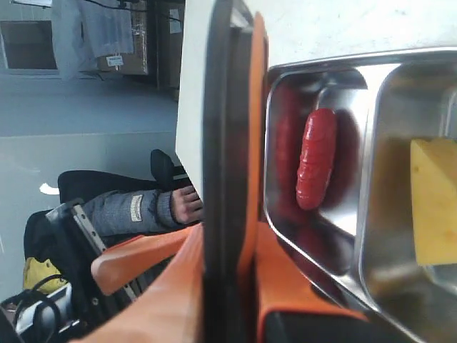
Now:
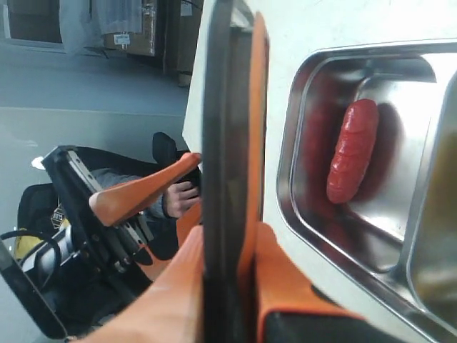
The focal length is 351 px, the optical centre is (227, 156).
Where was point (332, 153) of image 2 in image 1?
[298, 162]
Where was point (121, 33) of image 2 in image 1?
[113, 55]
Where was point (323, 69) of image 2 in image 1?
[279, 84]
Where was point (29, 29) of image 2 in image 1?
[25, 58]
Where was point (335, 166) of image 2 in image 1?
[300, 174]
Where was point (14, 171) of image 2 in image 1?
[17, 198]
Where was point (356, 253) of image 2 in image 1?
[323, 258]
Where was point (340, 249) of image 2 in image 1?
[309, 255]
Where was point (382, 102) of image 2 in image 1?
[338, 111]
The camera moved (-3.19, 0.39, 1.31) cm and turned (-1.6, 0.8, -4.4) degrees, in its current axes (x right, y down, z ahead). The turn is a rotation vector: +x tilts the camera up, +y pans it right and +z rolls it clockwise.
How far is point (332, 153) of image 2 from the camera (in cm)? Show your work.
Same point in image 1: (298, 162)
Lens distortion: small
Without the rotation = (298, 162) rotated by (1.6, -0.8, 4.4) degrees = (293, 157)
Parallax in x = 293 - 332 = -39 px
Pixels from centre = 293 - 227 = 66 px
Depth = (focal length * move right - pixels from centre * move ahead) / parallax = (351 * (-3.19) - 66 * 1.31) / (-39) = (-1119.69 - 86.46) / (-39) = -1206.15 / (-39) = 30.9 cm
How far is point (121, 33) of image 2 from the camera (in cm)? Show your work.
Same point in image 1: (113, 55)
Lens distortion: small
Without the rotation = (113, 55) rotated by (1.6, -0.8, 4.4) degrees = (115, 35)
Parallax in x = 115 - 121 = -6 px, too small to triangulate
Depth by eye: about 176.4 cm
